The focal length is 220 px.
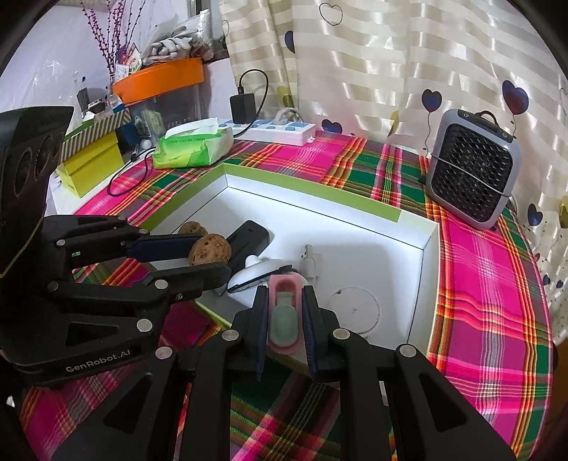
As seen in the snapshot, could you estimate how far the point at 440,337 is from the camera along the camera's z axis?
12.0cm

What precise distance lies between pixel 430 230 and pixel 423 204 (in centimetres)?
9.7

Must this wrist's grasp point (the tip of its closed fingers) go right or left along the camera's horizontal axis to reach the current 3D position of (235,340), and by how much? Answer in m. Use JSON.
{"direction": "left", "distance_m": 0.019}

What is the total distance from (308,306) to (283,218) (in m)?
0.132

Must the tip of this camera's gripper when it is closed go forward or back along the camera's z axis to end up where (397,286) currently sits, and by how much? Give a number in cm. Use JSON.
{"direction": "forward", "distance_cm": 2.6}

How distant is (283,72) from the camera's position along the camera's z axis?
0.364m

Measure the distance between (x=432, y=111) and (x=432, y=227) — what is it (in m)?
0.282

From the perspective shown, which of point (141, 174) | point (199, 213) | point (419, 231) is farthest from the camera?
point (141, 174)

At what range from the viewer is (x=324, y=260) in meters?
0.180

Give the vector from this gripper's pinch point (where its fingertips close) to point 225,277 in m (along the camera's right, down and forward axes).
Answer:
(-0.037, -0.012, 0.004)

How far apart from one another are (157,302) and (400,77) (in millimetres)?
458

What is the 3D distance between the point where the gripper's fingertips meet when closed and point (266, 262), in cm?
2.8

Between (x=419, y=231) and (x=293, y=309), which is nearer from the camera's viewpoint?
(x=293, y=309)

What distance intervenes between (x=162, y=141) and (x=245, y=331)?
0.390 m

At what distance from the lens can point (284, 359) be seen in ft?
0.370

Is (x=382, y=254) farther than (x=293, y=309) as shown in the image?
Yes

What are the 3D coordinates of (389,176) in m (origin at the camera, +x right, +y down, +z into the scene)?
(0.155, -0.089, 0.283)

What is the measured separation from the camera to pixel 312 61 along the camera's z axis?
31.4 centimetres

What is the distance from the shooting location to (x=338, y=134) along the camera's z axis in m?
0.418

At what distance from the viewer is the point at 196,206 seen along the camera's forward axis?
231mm

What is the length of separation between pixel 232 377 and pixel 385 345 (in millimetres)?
108

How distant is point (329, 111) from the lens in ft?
1.292

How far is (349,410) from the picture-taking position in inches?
1.75

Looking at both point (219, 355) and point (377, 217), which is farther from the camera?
point (377, 217)

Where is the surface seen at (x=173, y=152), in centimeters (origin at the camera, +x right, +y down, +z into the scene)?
(-18.7, -14.6, 32.1)

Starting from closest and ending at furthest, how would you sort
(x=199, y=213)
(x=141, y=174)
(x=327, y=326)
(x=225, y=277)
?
(x=327, y=326) < (x=225, y=277) < (x=199, y=213) < (x=141, y=174)

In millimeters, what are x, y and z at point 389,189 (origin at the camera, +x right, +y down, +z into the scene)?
(141, -64, 259)
